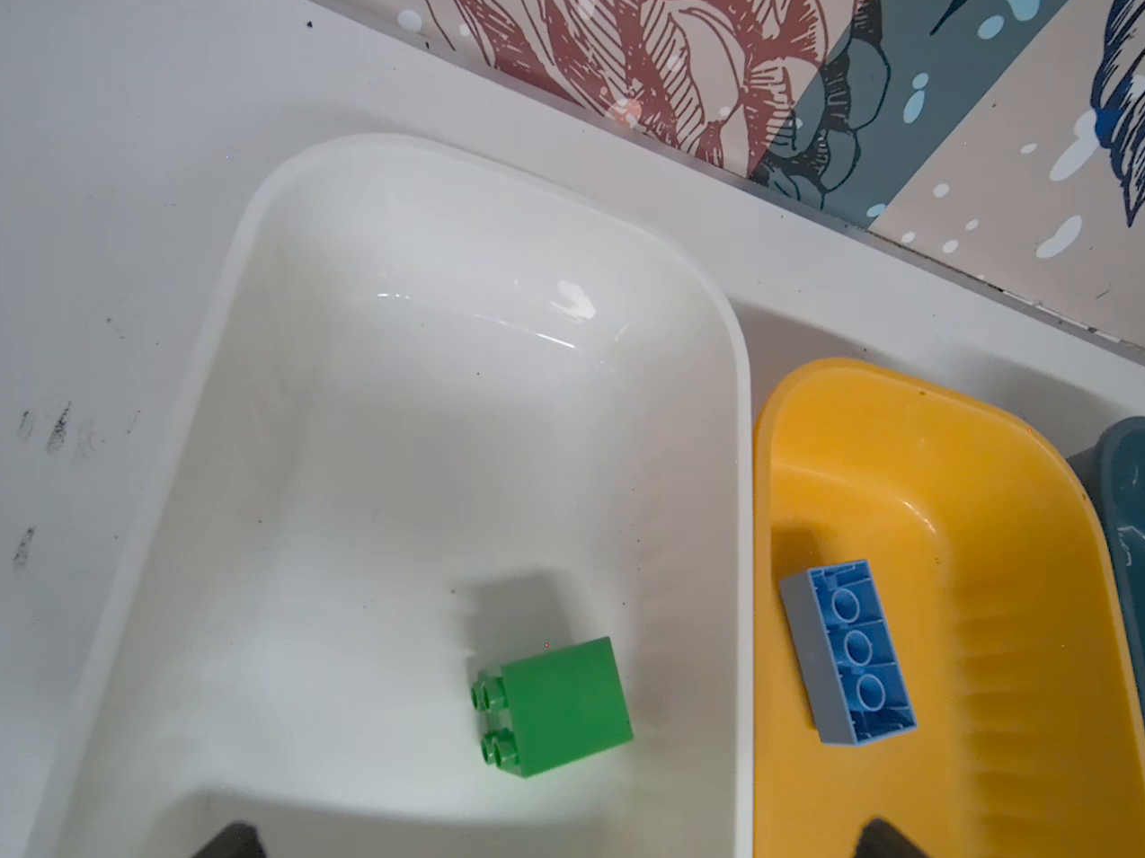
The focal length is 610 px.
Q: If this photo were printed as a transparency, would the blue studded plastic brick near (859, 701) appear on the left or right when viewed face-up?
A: Right
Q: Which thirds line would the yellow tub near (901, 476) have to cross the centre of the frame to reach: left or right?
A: Left
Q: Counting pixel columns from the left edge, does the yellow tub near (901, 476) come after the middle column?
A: Yes
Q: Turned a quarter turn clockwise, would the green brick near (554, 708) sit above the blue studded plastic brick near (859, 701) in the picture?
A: Yes
